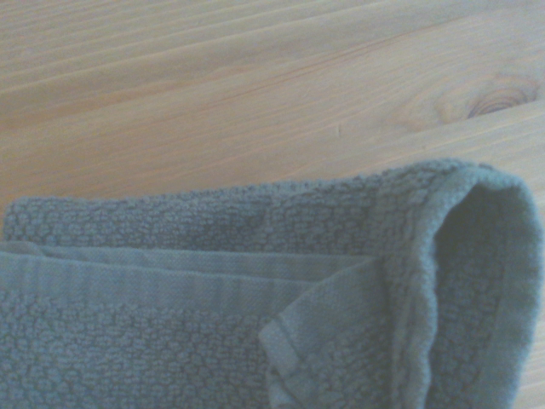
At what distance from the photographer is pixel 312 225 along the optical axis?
188 millimetres

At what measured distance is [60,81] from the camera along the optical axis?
22.5 centimetres

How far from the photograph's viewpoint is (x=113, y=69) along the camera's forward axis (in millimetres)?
227

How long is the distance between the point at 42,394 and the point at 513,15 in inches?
10.01

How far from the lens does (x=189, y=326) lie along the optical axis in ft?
0.620

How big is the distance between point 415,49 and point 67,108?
156 mm

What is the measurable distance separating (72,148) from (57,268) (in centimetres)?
5.7

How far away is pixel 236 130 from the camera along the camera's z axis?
0.226 m

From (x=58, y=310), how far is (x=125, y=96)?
94mm

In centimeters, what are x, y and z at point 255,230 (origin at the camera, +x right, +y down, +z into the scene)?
(-0.5, 0.8, 19.5)

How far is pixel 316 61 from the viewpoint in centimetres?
23.2

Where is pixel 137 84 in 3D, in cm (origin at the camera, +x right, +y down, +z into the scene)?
(-5.8, -5.5, 22.7)

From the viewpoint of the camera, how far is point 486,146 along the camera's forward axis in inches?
9.04

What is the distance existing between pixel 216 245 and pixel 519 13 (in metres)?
0.176

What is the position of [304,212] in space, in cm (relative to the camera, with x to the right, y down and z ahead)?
(1.3, 0.1, 18.9)

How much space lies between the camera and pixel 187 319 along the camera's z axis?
0.621ft

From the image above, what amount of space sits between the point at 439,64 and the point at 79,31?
161mm

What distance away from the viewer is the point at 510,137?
23.1cm
